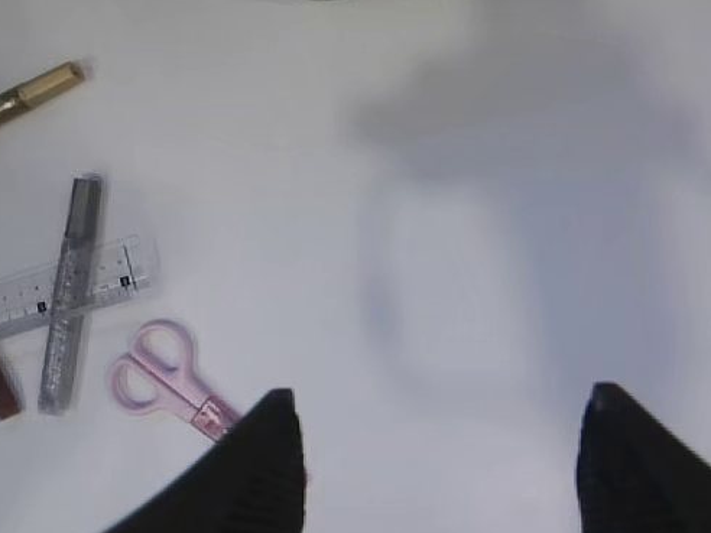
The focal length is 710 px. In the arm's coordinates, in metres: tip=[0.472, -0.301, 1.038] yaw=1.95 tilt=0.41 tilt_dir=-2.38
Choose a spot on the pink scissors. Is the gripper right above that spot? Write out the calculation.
Pink scissors: at (158, 379)
Spot straight below the gripper: (503, 281)
Gap right in the picture ~ -0.189 m
Gap up in the picture ~ -0.054 m
Picture right, in the arm's axes = (cos(yaw), sin(yaw)) = (cos(1.95), sin(1.95)) = (-0.370, 0.929)
Picture up, in the arm's axes = (-sin(yaw), cos(yaw)) = (-0.929, -0.370)
Move = gap right * picture right + gap up * picture up = -0.189 * (-0.370, 0.929) + (-0.054) * (-0.929, -0.370) = (0.120, -0.156) m
New position = tip + move = (0.472, -0.301) + (0.120, -0.156) = (0.592, -0.457) m
Distance to move = sqrt(0.120**2 + (-0.156)**2) = 0.197 m
Lined up (within 0.02 m)? 0.197 >= 0.02, so no
